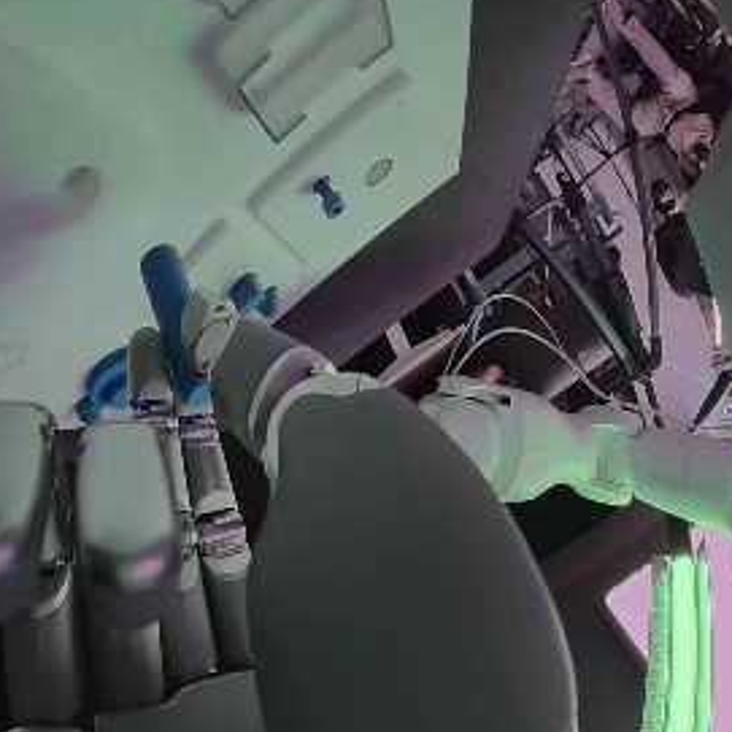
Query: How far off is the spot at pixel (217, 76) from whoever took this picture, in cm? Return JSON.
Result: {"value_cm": 13.1}
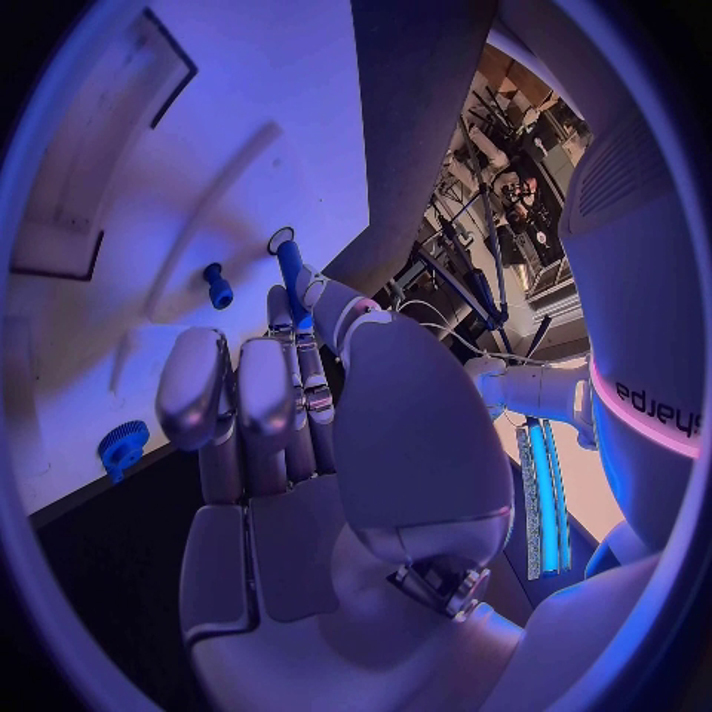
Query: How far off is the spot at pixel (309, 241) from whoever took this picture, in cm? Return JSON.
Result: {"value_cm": 16.3}
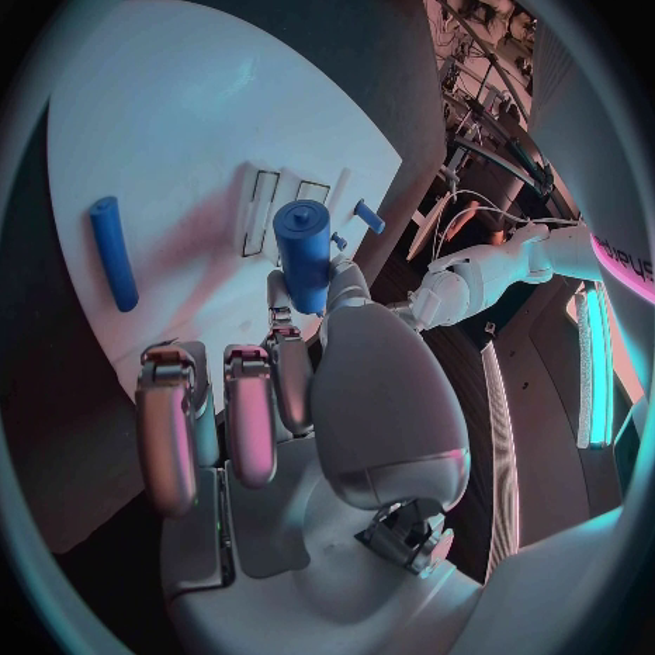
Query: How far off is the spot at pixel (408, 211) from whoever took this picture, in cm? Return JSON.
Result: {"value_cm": 51.9}
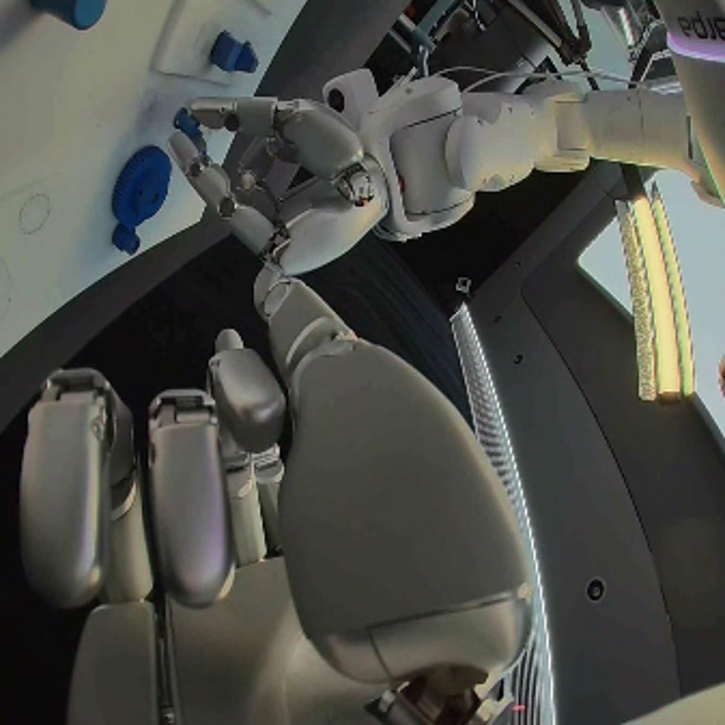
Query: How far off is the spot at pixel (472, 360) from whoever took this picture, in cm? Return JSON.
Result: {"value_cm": 288.1}
